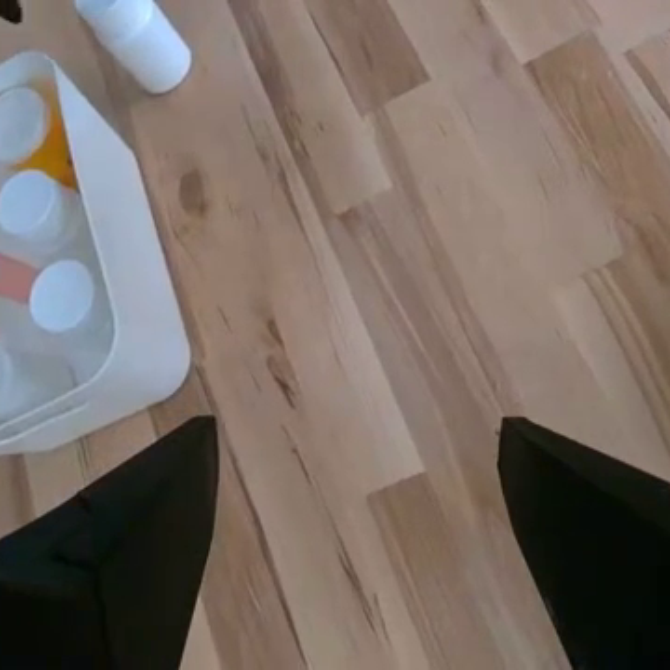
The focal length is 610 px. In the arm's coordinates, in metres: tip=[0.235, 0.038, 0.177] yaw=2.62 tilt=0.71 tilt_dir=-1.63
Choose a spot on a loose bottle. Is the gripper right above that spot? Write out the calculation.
Loose bottle: at (136, 43)
Going straight down, the gripper lands at: (478, 476)
Offset right in the picture ~ -0.170 m
Offset up in the picture ~ 0.244 m
Picture right, in the arm's axes = (cos(yaw), sin(yaw)) = (cos(2.62), sin(2.62)) = (-0.867, 0.498)
Picture up, in the arm's axes = (-sin(yaw), cos(yaw)) = (-0.498, -0.867)
Move = offset right * picture right + offset up * picture up = -0.170 * (-0.867, 0.498) + 0.244 * (-0.498, -0.867) = (0.026, -0.296) m
Target = tip + move = (0.235, 0.038) + (0.026, -0.296) = (0.261, -0.258) m
Distance to move = sqrt(0.026**2 + (-0.296)**2) = 0.297 m
Lined up (within 0.02 m)? 0.297 >= 0.02, so no
